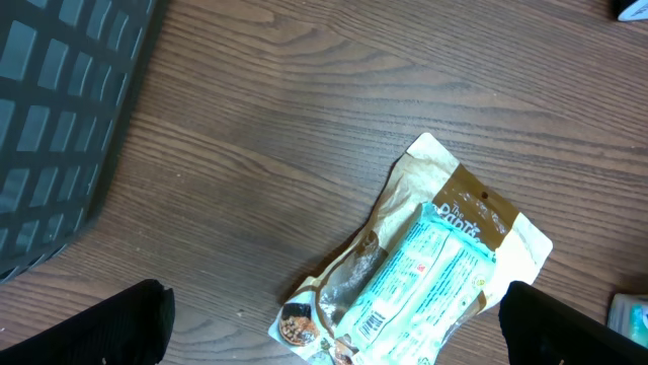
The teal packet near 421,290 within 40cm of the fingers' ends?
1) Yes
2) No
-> 1)
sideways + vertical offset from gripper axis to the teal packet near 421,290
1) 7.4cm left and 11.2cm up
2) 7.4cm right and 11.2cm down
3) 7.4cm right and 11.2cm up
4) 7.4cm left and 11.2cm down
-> 2)
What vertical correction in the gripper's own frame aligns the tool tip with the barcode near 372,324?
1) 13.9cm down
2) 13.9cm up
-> 1)
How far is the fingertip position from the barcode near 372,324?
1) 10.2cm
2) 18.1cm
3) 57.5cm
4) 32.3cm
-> 2)
